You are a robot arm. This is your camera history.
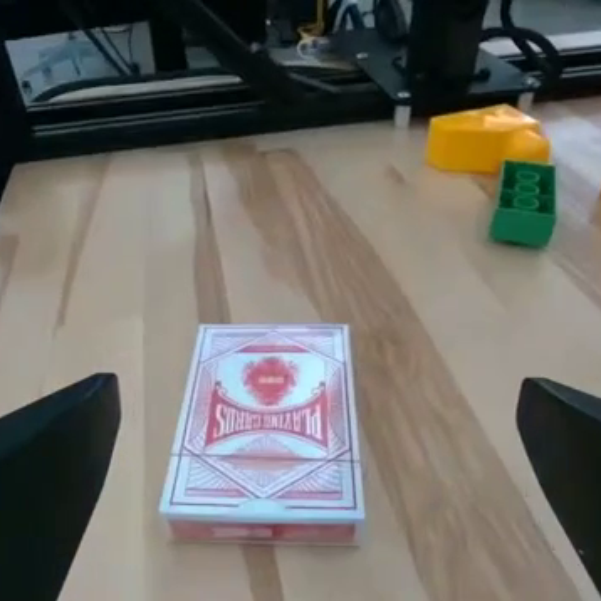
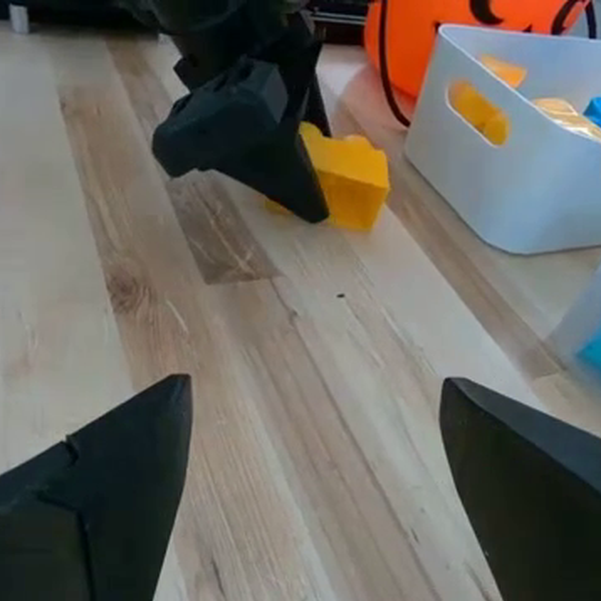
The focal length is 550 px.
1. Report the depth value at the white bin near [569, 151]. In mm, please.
276
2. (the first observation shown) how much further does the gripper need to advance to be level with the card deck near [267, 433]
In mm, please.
75
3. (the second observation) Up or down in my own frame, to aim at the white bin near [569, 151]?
up
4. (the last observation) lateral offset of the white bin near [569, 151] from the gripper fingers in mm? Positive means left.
-142
